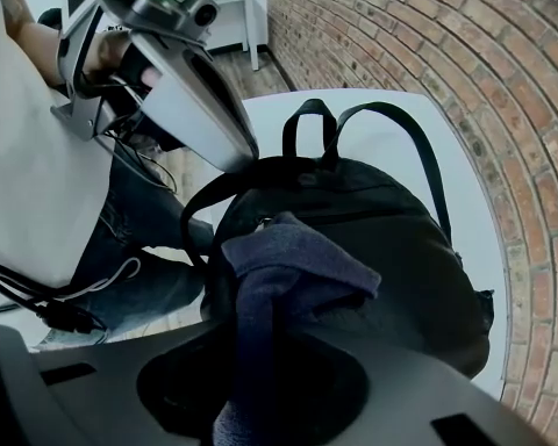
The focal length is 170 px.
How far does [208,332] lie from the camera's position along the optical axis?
0.073 metres

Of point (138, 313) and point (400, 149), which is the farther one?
point (400, 149)

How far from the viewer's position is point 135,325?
0.221 meters

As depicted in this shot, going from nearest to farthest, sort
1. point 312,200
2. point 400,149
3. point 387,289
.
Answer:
point 387,289, point 312,200, point 400,149

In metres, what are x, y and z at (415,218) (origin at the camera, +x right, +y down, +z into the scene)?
(0.162, -0.006, 0.184)

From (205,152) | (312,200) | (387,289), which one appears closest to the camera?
(205,152)

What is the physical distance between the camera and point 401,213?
19.4 centimetres

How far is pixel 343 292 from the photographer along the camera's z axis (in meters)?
0.115

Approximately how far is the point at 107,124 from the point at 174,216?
30.1 cm

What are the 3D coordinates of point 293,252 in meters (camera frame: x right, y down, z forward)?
(0.009, 0.019, 0.109)

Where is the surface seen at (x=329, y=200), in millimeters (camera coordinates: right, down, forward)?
(60, -27, 206)

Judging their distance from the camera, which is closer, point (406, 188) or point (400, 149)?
point (406, 188)

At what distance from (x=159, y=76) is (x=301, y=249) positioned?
127mm

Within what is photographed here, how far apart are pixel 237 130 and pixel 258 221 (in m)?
0.089

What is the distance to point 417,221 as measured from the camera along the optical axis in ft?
0.594

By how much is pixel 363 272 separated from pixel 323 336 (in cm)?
6.3

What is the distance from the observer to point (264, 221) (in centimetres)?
16.8

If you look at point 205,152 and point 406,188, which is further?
point 406,188

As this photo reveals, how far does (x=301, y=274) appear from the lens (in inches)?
4.18

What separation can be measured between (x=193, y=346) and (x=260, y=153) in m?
0.277

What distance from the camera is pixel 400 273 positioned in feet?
0.458

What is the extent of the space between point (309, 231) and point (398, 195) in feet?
0.551

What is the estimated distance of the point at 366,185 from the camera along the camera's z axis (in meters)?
0.223
